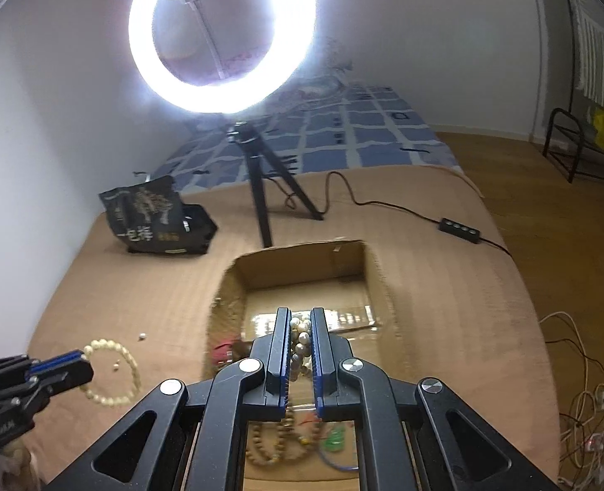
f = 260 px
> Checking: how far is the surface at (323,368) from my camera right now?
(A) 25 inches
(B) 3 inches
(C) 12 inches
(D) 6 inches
(B)
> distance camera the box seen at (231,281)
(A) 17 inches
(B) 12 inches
(B)
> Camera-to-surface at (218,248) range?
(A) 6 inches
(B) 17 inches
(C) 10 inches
(B)
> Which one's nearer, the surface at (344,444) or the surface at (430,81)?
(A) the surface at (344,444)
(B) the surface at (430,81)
(A)
